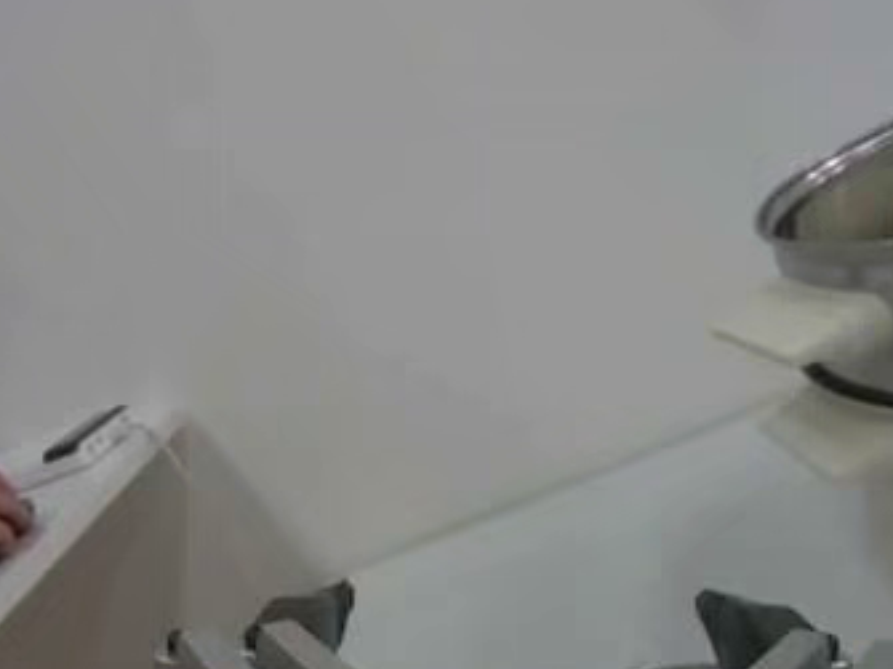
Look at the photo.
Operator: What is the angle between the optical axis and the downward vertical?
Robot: 76°
